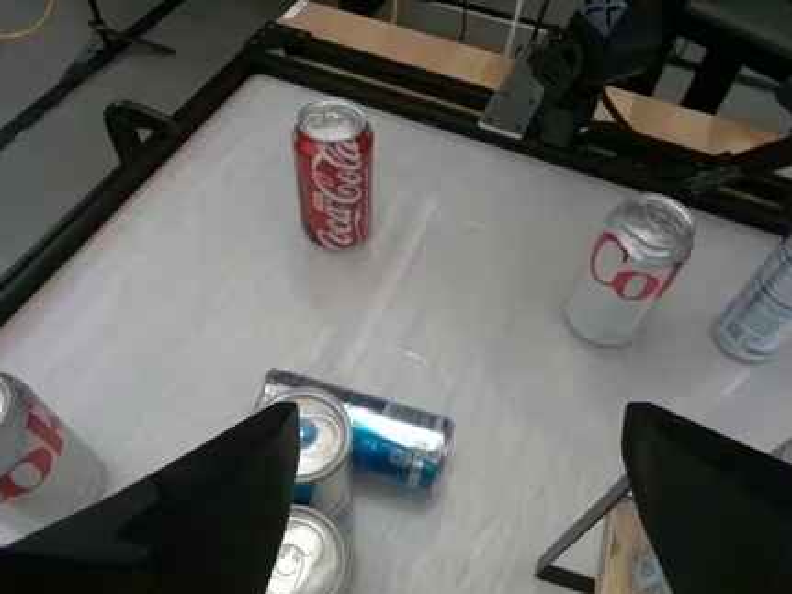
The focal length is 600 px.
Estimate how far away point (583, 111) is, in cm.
60.0
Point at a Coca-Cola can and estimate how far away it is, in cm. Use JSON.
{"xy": [333, 170], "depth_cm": 46.4}
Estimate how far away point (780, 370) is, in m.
0.503
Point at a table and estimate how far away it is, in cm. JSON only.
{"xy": [498, 427], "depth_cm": 45.6}
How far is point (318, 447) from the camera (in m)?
0.298
